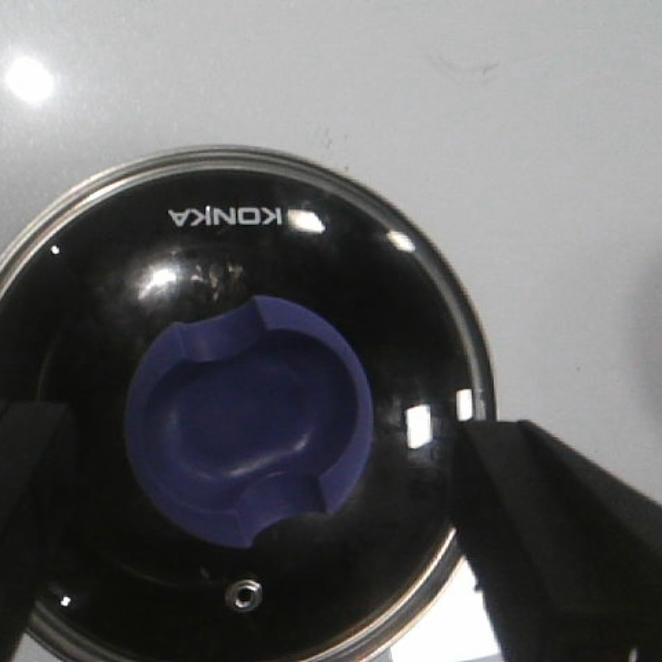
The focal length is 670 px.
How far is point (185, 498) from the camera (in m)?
0.16
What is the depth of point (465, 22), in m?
0.34
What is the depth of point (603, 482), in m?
0.09
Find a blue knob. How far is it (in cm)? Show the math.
Position in the image: (248, 410)
Edges: (133, 467), (363, 373)
Size in the image = sqrt((363 - 133)**2 + (467 - 373)**2) = 248 px
True size ~ 6.0 cm
Distance = focal length * true size / size in the image = 670 * 6.0 / 248 = 16.2 cm
